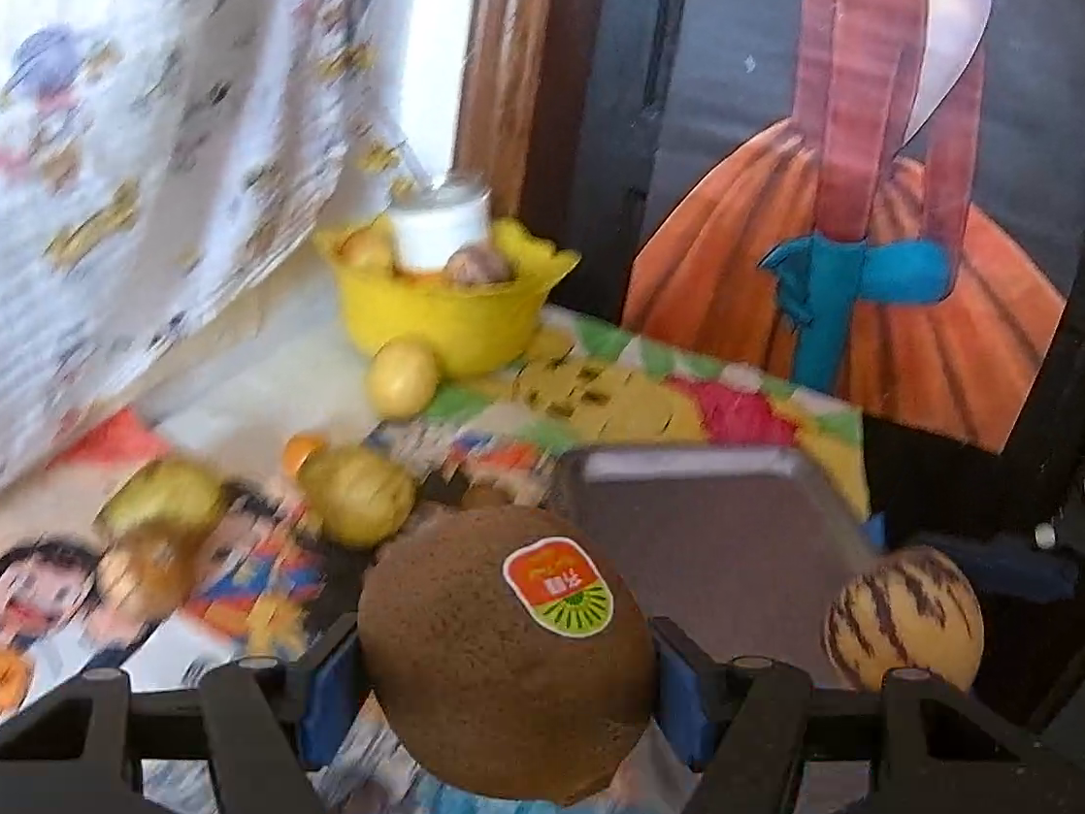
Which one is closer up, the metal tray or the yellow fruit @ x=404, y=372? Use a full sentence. Out of the metal tray and the yellow fruit @ x=404, y=372, closest to the camera is the metal tray.
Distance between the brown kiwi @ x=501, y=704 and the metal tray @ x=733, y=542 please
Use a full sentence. The estimated distance from the metal tray @ x=733, y=542 to the brown kiwi @ x=501, y=704 is 0.364 m.
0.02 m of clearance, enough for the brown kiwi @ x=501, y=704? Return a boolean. false
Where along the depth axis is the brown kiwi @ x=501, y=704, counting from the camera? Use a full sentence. The brown kiwi @ x=501, y=704 sits 0.115 m from the camera.
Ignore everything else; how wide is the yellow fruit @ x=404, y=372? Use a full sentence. A gripper closing on the yellow fruit @ x=404, y=372 needs an opening of about 0.054 m.
